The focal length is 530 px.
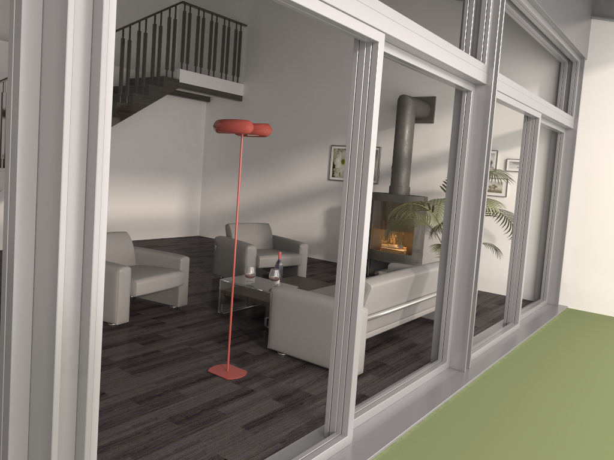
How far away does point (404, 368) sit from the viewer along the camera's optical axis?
4146 mm

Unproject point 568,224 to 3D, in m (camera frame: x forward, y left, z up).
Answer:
(6.64, -3.27, -0.19)

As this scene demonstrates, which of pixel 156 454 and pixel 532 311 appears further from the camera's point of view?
pixel 532 311

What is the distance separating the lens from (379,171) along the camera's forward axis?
8.25 metres

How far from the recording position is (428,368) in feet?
13.0

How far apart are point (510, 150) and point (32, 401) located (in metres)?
6.68

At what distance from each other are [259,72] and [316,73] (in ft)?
4.32

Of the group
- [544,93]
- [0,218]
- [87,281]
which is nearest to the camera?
[87,281]

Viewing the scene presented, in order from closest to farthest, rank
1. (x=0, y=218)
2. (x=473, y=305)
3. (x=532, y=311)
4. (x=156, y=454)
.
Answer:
(x=156, y=454) < (x=473, y=305) < (x=532, y=311) < (x=0, y=218)

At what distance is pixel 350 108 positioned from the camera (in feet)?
9.22

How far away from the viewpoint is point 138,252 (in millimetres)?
5525

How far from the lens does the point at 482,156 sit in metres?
3.99

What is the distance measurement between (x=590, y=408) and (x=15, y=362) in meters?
3.62

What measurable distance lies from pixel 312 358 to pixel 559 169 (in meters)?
4.31

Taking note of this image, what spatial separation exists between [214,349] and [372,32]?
9.17 ft

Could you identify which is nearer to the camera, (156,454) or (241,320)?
(156,454)

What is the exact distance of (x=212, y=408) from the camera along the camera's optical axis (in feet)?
10.6

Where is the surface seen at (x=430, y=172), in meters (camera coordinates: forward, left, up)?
(7.75, -1.80, 0.53)

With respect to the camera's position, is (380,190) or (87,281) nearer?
(87,281)

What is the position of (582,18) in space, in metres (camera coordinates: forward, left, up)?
(6.06, -3.14, 2.18)

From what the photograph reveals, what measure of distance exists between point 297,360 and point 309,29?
6.46m

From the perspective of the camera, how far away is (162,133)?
983 centimetres

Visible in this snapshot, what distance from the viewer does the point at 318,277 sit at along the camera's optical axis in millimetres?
7429
